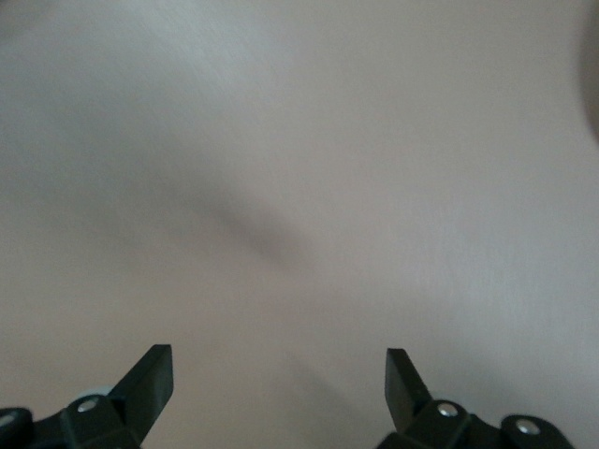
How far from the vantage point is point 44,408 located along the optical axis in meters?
0.290

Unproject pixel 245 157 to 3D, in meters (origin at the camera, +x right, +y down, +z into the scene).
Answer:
(-0.041, -0.051, 0.262)

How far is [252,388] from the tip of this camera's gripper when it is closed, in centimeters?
13.8

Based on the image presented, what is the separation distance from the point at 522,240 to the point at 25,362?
394 mm

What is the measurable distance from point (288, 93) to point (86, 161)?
0.515ft

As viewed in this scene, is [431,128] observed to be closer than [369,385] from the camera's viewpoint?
Yes

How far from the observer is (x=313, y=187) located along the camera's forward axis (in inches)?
10.36

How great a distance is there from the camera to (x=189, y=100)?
0.848 feet

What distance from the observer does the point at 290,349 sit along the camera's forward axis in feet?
0.913

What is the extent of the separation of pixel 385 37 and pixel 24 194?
0.287 m

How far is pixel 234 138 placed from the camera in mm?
261

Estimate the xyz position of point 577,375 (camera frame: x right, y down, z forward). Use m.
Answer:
(0.209, 0.112, 0.273)

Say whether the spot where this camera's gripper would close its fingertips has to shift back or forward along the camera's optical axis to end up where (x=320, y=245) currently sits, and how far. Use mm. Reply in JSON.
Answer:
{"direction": "forward", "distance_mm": 104}

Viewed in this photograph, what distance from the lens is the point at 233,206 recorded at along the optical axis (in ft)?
0.875

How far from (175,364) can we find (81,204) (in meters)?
0.141

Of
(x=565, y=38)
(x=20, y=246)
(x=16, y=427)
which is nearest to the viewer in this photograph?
(x=16, y=427)

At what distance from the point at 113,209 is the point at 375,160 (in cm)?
19.7

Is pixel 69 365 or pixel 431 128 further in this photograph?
pixel 69 365

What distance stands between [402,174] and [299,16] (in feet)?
0.433

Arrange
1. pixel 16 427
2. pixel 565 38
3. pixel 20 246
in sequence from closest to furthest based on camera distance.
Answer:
pixel 16 427, pixel 565 38, pixel 20 246

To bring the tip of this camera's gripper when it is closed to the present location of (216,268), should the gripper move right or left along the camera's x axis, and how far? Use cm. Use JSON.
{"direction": "left", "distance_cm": 5.4}

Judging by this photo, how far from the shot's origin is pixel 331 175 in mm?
262

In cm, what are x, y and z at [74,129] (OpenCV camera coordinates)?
(-16.7, -7.3, 26.3)

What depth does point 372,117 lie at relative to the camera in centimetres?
25.6

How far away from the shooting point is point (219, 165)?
263 millimetres

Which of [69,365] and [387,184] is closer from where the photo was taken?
[387,184]

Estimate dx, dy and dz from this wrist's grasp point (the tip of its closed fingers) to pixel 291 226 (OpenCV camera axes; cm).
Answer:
(0.2, -6.3, 10.3)
